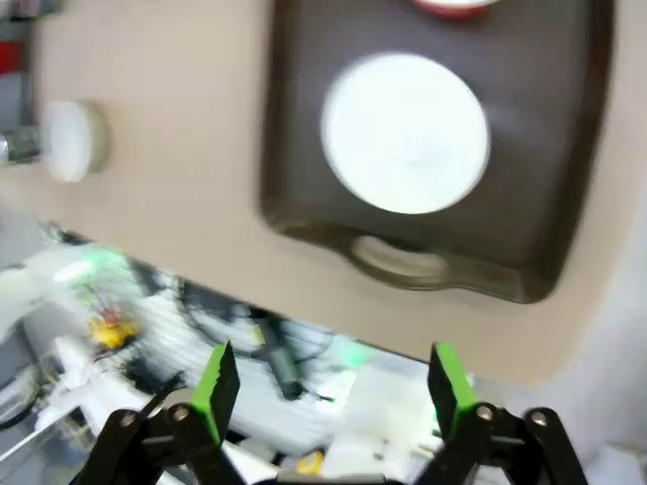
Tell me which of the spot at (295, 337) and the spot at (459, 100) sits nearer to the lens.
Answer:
Of the spot at (295, 337) and the spot at (459, 100), the one in front from the camera's view is the spot at (459, 100).
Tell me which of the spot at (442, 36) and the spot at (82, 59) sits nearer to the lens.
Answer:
Of the spot at (442, 36) and the spot at (82, 59), the one in front from the camera's view is the spot at (442, 36).
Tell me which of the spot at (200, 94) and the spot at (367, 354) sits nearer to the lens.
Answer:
Of the spot at (200, 94) and the spot at (367, 354), the one in front from the camera's view is the spot at (200, 94).
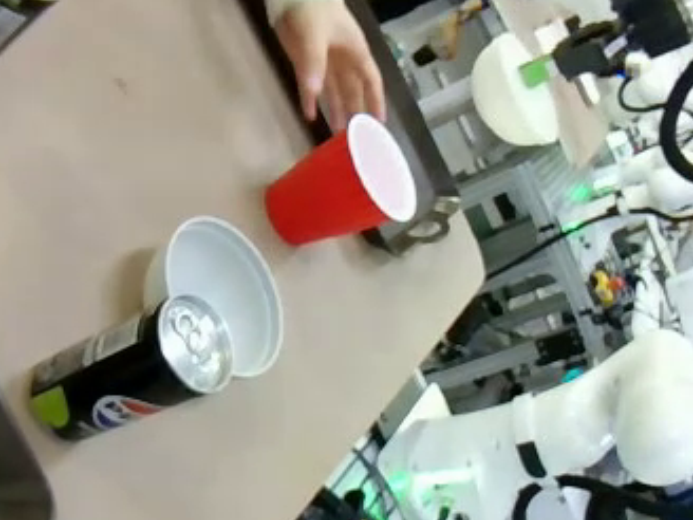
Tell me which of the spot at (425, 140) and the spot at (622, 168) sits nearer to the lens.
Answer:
Of the spot at (425, 140) and the spot at (622, 168), the one in front from the camera's view is the spot at (425, 140).
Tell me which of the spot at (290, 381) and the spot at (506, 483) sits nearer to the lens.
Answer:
Of the spot at (290, 381) and the spot at (506, 483), the one in front from the camera's view is the spot at (290, 381).
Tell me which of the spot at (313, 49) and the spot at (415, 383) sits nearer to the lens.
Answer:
Of the spot at (313, 49) and the spot at (415, 383), the one in front from the camera's view is the spot at (313, 49).
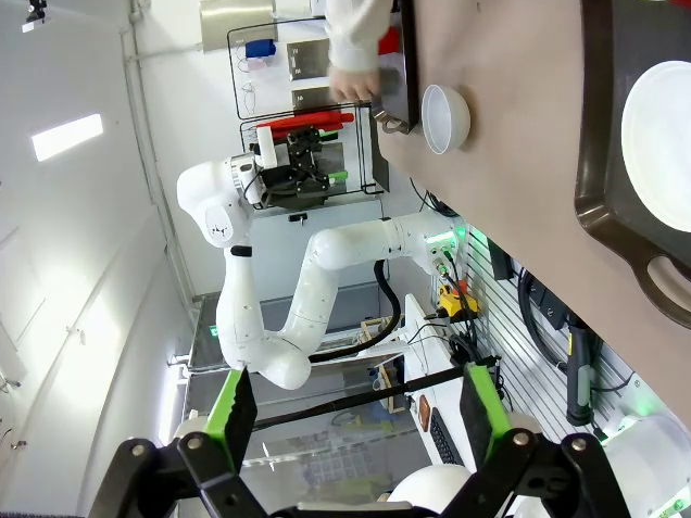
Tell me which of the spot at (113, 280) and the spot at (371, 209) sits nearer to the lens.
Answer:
Of the spot at (113, 280) and the spot at (371, 209), the one in front from the camera's view is the spot at (113, 280).
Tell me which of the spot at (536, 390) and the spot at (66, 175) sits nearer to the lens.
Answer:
Of the spot at (536, 390) and the spot at (66, 175), the one in front from the camera's view is the spot at (536, 390).
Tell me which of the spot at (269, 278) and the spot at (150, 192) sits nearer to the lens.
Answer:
Of the spot at (269, 278) and the spot at (150, 192), the one in front from the camera's view is the spot at (150, 192).
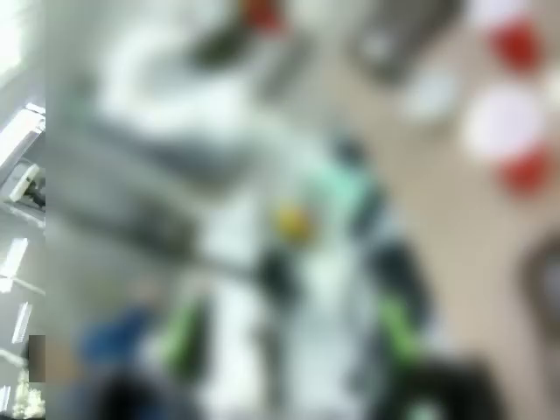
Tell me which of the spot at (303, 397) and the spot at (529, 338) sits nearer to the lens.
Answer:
Of the spot at (303, 397) and the spot at (529, 338), the one in front from the camera's view is the spot at (529, 338).
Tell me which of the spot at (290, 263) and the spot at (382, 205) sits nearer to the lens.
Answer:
Of the spot at (290, 263) and the spot at (382, 205), the one in front from the camera's view is the spot at (382, 205).
